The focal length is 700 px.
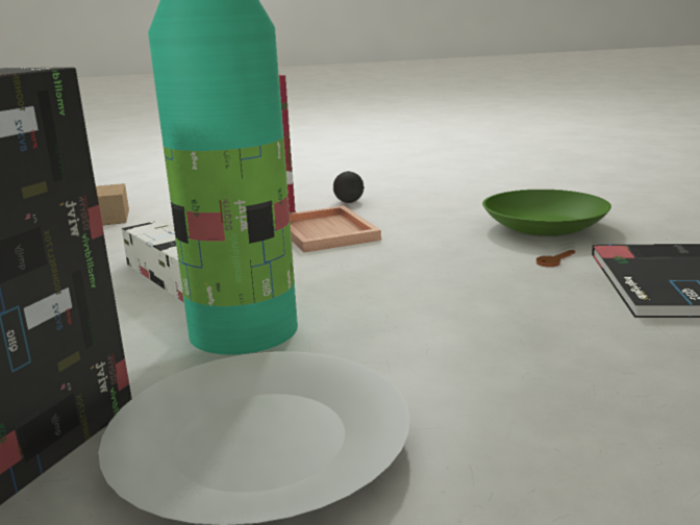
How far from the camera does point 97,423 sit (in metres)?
0.43

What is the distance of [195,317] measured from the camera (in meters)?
0.53

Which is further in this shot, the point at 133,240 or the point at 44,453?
the point at 133,240

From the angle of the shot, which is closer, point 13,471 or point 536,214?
point 13,471

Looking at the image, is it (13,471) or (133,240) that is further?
(133,240)

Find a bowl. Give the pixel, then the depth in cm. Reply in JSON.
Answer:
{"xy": [546, 209], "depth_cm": 83.7}

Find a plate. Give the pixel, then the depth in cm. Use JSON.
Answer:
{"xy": [254, 438], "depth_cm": 41.4}

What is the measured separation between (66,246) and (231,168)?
129 mm

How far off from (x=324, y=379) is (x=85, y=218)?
0.592 feet

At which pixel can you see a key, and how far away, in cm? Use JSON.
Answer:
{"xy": [552, 259], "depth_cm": 68.3}

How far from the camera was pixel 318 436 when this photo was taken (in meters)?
0.41

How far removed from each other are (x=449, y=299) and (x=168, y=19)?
1.050ft

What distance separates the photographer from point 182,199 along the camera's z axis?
1.631ft

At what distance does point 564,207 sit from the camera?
83.1cm

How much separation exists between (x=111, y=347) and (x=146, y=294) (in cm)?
22.2

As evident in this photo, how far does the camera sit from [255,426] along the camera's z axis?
1.397ft

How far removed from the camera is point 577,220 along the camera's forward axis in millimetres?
723

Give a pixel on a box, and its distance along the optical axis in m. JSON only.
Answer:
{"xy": [113, 203], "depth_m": 0.881}

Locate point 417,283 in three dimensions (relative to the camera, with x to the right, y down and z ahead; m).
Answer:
(0.063, 0.020, 0.649)

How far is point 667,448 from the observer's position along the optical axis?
15.42 inches

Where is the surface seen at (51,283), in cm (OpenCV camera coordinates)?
(-16.6, 1.2, 38.9)
